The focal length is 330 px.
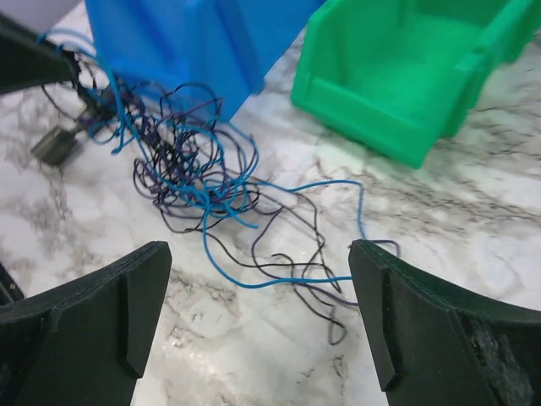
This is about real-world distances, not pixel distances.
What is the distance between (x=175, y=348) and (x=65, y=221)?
0.183 meters

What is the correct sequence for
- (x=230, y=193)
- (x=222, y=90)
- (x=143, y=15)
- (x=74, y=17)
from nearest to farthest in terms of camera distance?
1. (x=230, y=193)
2. (x=222, y=90)
3. (x=143, y=15)
4. (x=74, y=17)

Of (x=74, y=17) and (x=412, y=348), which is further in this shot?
(x=74, y=17)

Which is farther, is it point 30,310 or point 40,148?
point 40,148

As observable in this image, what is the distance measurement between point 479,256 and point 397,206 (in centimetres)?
6.1

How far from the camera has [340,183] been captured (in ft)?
0.872

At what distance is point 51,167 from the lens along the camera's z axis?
1.211 feet

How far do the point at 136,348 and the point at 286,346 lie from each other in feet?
0.431

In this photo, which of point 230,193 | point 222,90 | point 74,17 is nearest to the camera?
point 230,193

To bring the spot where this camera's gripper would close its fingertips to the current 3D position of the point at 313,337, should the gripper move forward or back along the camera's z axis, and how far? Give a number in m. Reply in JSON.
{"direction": "forward", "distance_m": 0.071}

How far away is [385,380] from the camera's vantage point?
10.8 centimetres

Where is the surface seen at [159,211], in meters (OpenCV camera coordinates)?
(-0.103, 0.006, 0.301)

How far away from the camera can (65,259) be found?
305mm

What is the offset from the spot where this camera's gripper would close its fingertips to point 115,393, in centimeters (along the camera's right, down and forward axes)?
(-4.1, 3.6, -5.2)

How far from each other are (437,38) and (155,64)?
11.62 inches

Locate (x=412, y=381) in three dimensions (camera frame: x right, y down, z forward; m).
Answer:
(0.037, 0.047, 0.087)

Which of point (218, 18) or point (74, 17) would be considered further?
point (74, 17)

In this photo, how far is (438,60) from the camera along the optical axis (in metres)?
0.291

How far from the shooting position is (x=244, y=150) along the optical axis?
12.07 inches

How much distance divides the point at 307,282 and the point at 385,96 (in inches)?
6.93

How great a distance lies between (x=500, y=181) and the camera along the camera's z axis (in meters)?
0.233

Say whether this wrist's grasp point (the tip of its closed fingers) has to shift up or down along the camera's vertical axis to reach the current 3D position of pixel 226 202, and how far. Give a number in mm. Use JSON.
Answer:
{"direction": "up", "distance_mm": 21}

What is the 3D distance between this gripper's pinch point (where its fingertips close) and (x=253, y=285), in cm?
10.6

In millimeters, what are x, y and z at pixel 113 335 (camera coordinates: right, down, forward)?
(-47, 38, 97)

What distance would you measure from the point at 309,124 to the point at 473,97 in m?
0.129

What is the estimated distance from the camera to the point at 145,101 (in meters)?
0.370

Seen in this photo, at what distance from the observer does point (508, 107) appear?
0.256 metres
